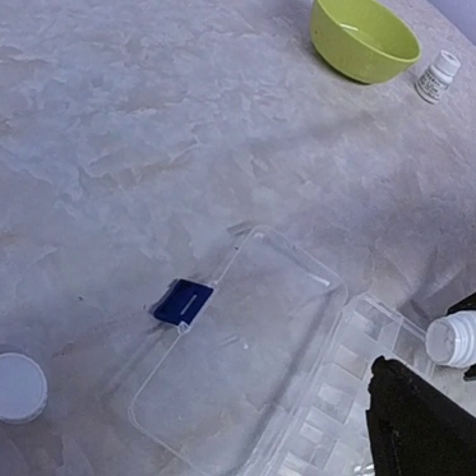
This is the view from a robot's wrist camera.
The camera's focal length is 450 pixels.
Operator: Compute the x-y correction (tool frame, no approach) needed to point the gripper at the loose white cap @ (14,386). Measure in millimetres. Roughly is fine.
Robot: 66 mm left, 63 mm down
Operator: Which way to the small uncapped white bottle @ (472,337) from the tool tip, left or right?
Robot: right
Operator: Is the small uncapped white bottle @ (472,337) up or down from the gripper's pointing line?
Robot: down
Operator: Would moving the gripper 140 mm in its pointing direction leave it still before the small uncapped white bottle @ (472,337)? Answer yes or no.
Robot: no
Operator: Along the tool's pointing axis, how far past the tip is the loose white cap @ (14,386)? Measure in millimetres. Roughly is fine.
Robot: approx. 45 mm
